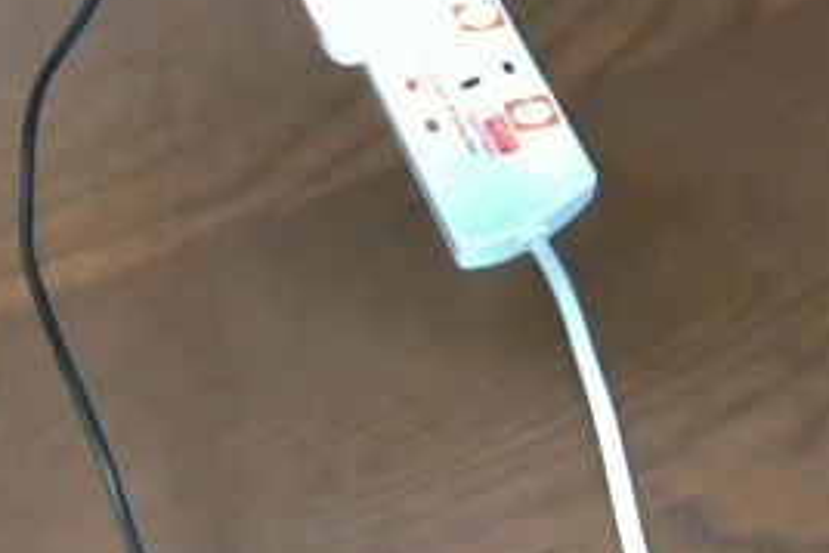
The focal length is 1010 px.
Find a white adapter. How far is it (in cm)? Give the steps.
Position in the image: (406, 10)
Edge pixels: (374, 91), (508, 14)
Span in pixels = sqrt((508 - 374)^2 + (91 - 14)^2) = 155 px
Real span: about 6.7 cm
Distance = focal length * real span / span in pixels = 1010 * 6.7 / 155 = 43.7 cm
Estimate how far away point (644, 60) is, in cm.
43.7
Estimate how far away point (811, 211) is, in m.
0.40
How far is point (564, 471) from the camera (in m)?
0.39
